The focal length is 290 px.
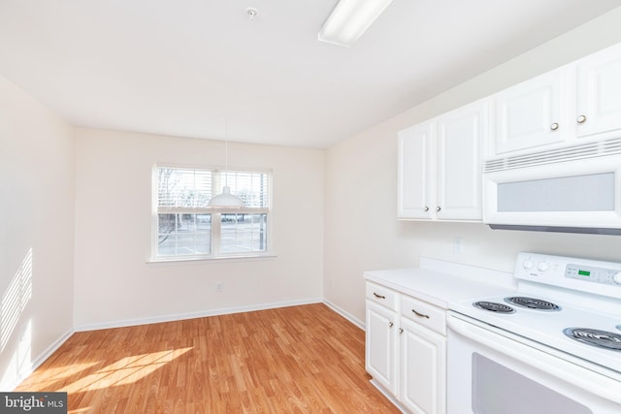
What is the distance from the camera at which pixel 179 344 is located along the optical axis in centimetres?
322

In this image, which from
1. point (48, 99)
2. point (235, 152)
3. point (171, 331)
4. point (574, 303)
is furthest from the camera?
point (235, 152)

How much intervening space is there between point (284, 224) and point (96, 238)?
244 cm

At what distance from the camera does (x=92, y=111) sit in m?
3.04

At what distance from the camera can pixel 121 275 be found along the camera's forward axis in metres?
3.75

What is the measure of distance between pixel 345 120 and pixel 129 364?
10.9 feet

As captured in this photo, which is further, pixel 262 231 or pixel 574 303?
pixel 262 231

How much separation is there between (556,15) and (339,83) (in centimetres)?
135

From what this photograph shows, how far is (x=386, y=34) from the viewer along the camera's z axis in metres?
1.73

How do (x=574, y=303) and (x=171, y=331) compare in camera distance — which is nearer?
(x=574, y=303)

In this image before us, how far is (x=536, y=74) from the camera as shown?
74.4 inches

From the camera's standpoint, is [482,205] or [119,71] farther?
[119,71]

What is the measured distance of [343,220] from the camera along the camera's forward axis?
4250 millimetres

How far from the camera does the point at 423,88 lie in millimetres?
2486

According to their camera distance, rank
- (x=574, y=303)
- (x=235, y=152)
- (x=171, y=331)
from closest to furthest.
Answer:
(x=574, y=303), (x=171, y=331), (x=235, y=152)

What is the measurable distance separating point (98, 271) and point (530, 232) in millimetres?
4464

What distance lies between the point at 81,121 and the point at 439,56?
3752mm

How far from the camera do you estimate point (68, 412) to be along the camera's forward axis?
213 cm

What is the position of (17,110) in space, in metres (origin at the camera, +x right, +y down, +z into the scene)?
(-2.43, -0.81, 2.45)

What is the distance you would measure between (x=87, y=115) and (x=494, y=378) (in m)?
4.14

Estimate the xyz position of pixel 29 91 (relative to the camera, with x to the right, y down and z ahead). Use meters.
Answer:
(-2.42, -0.99, 2.54)

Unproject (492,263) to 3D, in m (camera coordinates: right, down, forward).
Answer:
(1.32, 0.41, 2.13)

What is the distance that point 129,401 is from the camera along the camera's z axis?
2252 mm
